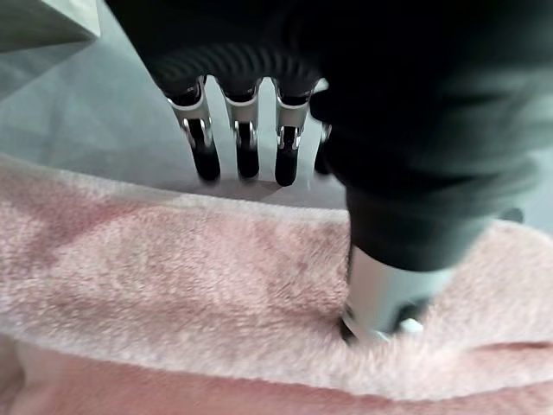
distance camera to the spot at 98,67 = 152 mm.
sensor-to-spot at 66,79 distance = 149 mm.
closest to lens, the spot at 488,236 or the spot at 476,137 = The spot at 476,137.
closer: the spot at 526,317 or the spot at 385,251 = The spot at 385,251.
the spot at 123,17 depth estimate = 63 mm.
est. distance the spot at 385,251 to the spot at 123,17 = 85 mm.
